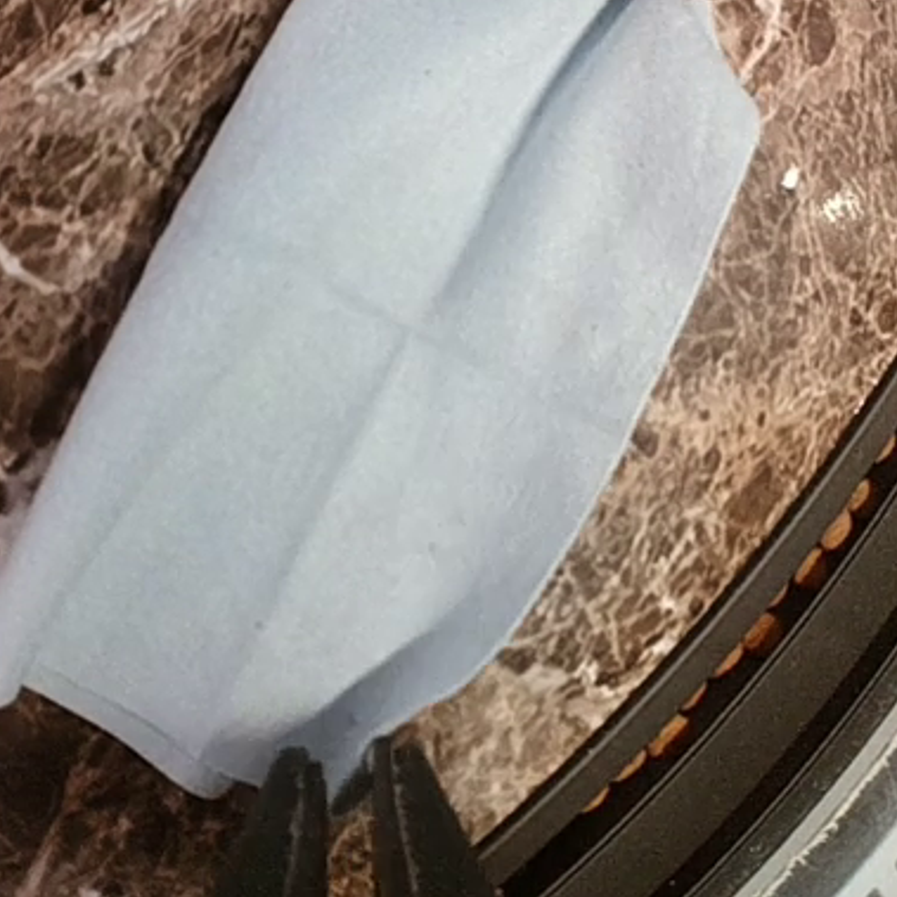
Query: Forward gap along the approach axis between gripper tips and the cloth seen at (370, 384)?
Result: About 3.0 cm, forward only.
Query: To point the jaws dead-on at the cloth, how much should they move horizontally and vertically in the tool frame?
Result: Jog 0.2 cm right and 4.0 cm up.
